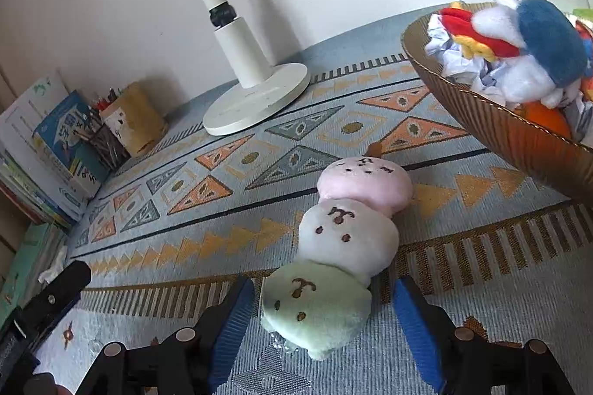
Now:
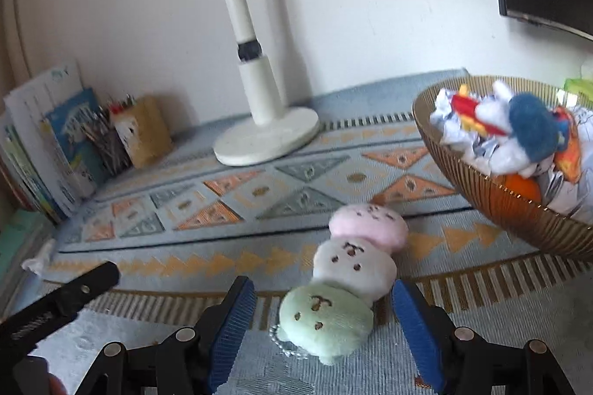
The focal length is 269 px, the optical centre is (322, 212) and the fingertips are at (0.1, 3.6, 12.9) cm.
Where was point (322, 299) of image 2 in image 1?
[305, 282]
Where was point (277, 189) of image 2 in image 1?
[267, 153]
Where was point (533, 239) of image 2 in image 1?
[567, 187]
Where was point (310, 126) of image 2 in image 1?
[299, 80]
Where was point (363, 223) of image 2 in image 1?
[354, 181]
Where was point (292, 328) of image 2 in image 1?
[273, 319]
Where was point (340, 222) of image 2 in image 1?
[328, 182]
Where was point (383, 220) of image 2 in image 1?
[378, 174]
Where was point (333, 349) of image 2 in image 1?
[321, 343]
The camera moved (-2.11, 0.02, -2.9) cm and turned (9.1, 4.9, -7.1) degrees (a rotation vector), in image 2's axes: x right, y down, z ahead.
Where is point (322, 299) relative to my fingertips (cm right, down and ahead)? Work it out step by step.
Same point in image 1: (305, 282)
Lens distortion: small
Corrected for the turn = (305, 282) rotated by (-9.1, -4.9, 7.1) degrees = (268, 327)
Parallax in x = 268 - 322 = -54 px
Pixels from centre = 268 - 322 = -54 px
Depth = (focal length * move right - pixels from centre * move ahead) / parallax = (269 * (-2.11) - (-54) * (-2.9)) / (-54) = (-567.59 - 156.6) / (-54) = -724.19 / (-54) = 13.4 cm
Right of the camera ≈ 0.0 cm
Down from the camera ≈ 4.5 cm
From the fingertips = (right, down, depth) - fingertips = (0.0, 4.5, 13.4) - (0.1, 3.6, 12.9) = (-0.1, 0.9, 0.5) cm
Would closing now pinch that exact spot? yes
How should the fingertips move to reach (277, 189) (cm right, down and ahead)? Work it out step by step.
Same point in image 1: (267, 153)
Lens distortion: small
Corrected for the turn = (267, 153) rotated by (-9.1, -4.9, 7.1) degrees = (249, 188)
Parallax in x = 249 - 277 = -28 px
Pixels from centre = 249 - 322 = -73 px
Depth = (focal length * move right - pixels from centre * move ahead) / parallax = (269 * (-2.11) - (-73) * (-2.9)) / (-28) = (-567.59 - 211.7) / (-28) = -779.29 / (-28) = 27.8 cm
Right of the camera = (x - centre x) * depth / focal length = (277 - 322) * 27.8 / 269 = -4.7 cm
Down from the camera = (y - centre y) * depth / focal length = (189 - 212) * 27.8 / 269 = -2.4 cm
From the fingertips = (right, down, depth) - fingertips = (-4.7, -2.4, 27.8) - (0.1, 3.6, 12.9) = (-4.8, -6.0, 14.9) cm
Would closing now pinch that exact spot? no
